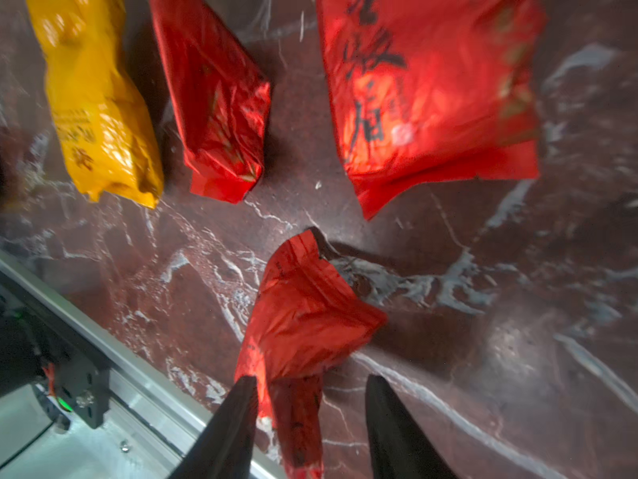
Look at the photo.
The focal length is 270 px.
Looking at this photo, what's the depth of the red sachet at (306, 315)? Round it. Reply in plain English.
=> The distance between the lens and the red sachet at (306, 315) is 9 cm.
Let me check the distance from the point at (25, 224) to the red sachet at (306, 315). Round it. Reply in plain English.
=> The distance from the point at (25, 224) to the red sachet at (306, 315) is 30 cm.
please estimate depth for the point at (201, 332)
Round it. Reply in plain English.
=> The range from the camera to the point at (201, 332) is 17 cm.
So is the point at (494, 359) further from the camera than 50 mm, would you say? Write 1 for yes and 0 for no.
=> 1
